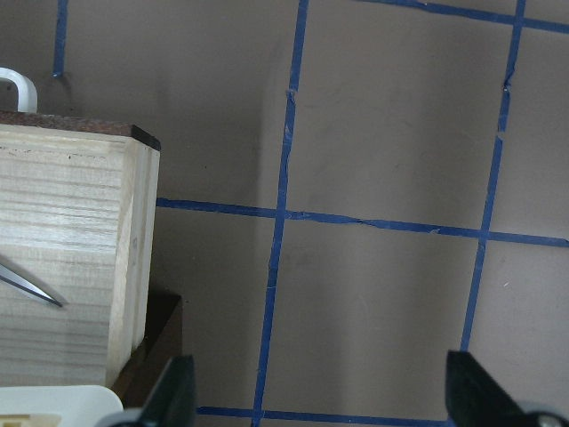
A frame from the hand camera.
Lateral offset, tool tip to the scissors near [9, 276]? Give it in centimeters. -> Just about 23.3 centimeters to the left.
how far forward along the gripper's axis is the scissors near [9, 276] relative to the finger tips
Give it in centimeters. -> Close to 16.7 centimeters.
